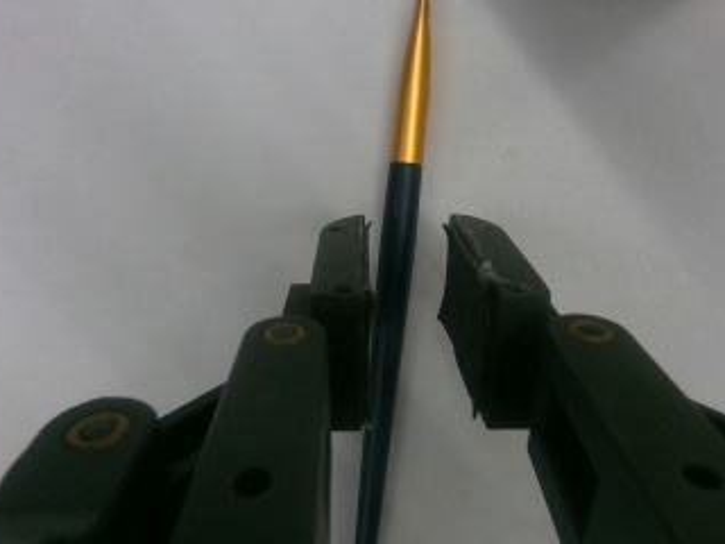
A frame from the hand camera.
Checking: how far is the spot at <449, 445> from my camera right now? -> Its depth is about 11.8 cm.
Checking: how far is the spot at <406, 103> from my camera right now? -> Its depth is about 10.9 cm.
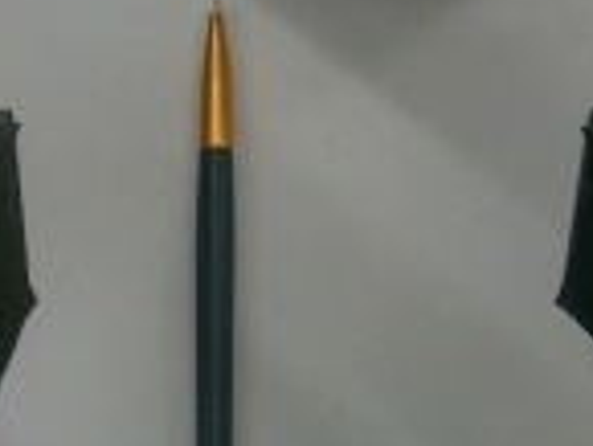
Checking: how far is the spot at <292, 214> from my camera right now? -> Its depth is about 18.6 cm.
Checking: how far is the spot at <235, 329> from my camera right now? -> Its depth is about 17.6 cm.
